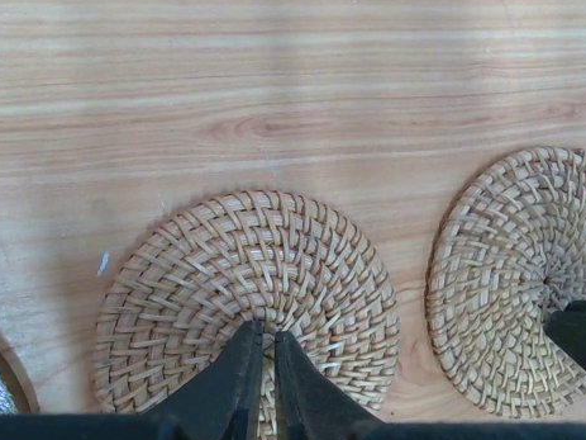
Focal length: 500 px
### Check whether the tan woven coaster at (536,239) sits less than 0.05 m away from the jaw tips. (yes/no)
no

